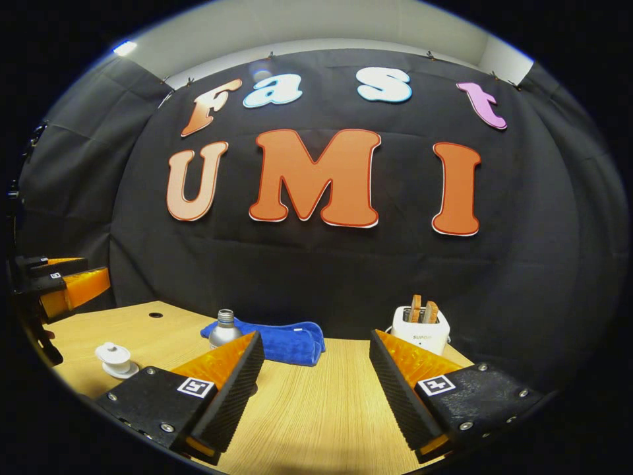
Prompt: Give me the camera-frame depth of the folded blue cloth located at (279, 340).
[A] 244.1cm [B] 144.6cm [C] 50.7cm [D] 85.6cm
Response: C

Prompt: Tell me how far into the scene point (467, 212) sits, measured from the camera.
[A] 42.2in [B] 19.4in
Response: B

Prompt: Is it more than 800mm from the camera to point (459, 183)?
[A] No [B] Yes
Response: A

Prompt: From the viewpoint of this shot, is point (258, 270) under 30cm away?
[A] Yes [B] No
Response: B

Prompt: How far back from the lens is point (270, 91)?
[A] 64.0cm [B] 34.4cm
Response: A

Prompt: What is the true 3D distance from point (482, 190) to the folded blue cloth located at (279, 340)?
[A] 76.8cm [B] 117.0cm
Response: A

